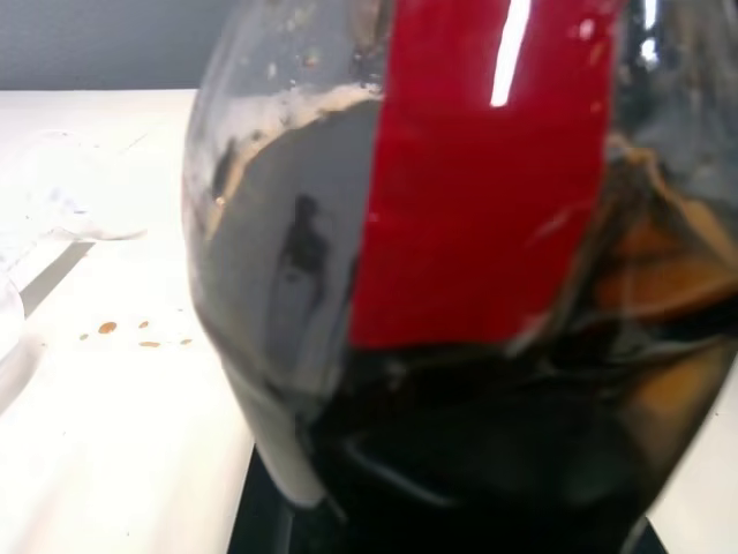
I'm wondering how far the surface at 202,421 is from the surface at 386,202. Report lengths in mm. No need to be exact. Format: JSON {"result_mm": 118}
The surface at 202,421 vs the surface at 386,202: is the first one farther from the camera? Format: JSON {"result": true}
How far off is the surface at 396,486 from whoever took this picture in mm? No need to be exact. Format: JSON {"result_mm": 85}
Check the photo: how much farther is the surface at 66,356 than the surface at 142,533 in mm? No need to be exact. Format: JSON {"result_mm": 62}
Estimate the camera's range to the surface at 165,491. Report lengths in mm. No need to be exact. Format: JSON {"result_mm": 155}
how far away is the surface at 332,207 from the camera in this shot
Report lengths in mm. No need to be exact. Format: JSON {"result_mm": 116}
Next, the distance between the surface at 142,533 and the surface at 332,207. Report lengths in mm. No need to be exact. Format: JSON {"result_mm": 122}
